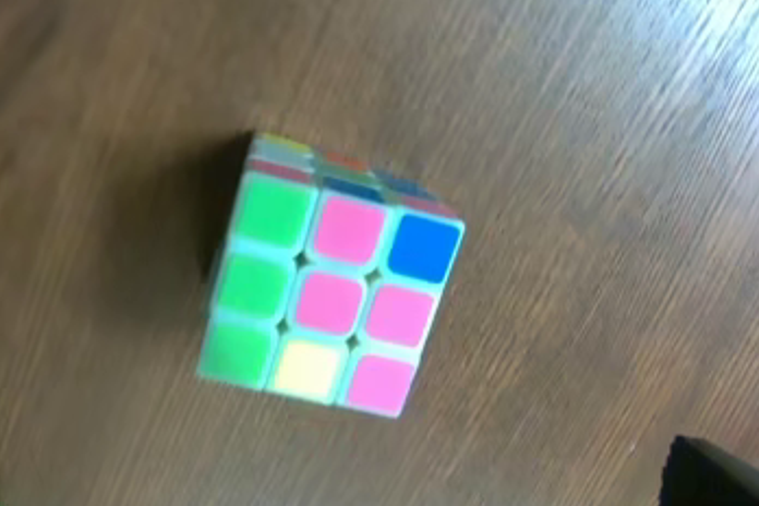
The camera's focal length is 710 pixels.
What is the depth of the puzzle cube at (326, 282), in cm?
17.9
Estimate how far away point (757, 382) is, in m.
0.26
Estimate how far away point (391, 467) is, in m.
0.26
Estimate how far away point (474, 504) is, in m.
0.27
